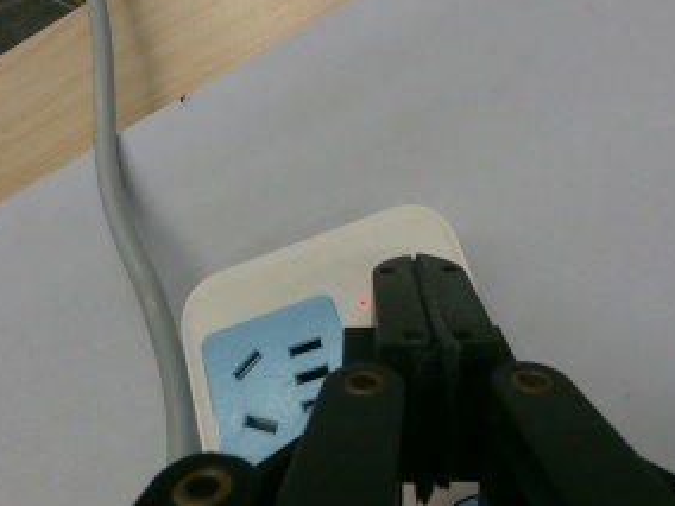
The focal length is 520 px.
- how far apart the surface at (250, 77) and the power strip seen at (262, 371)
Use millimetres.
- Roughly 112 millimetres in a straight line.
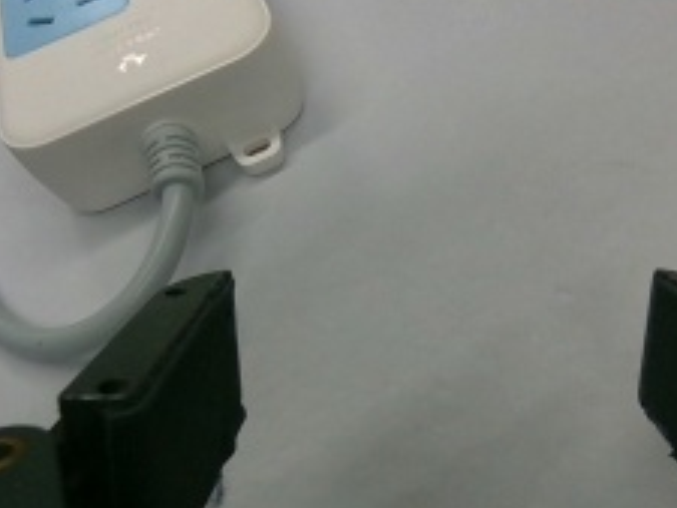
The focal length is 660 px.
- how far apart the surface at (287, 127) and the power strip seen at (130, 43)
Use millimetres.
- Roughly 42 millimetres in a straight line.
